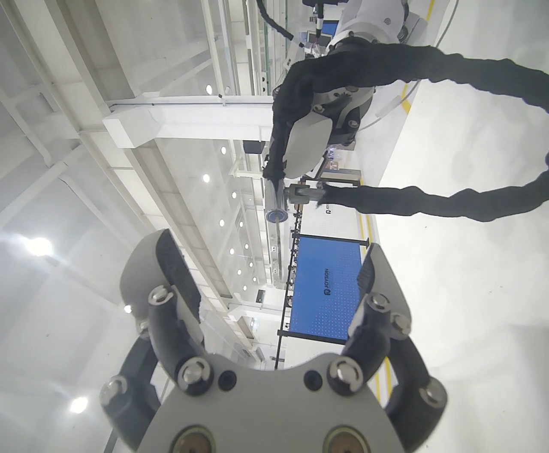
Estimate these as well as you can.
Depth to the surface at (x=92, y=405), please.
12 ft
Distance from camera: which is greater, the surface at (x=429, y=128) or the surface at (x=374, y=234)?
The surface at (x=374, y=234)
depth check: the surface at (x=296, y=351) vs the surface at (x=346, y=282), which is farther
The surface at (x=346, y=282)
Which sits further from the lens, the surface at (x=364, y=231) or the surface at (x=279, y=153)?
The surface at (x=364, y=231)
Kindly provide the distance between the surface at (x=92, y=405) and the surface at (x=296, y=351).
16 ft
